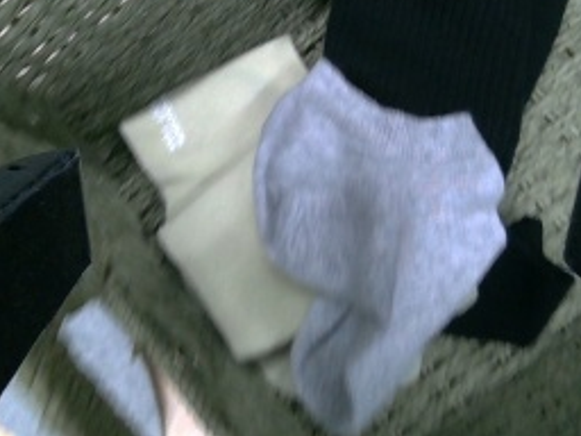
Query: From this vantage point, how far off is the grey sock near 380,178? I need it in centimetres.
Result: That's 14.8 centimetres.
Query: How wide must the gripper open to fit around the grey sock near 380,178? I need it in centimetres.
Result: Roughly 7.6 centimetres.
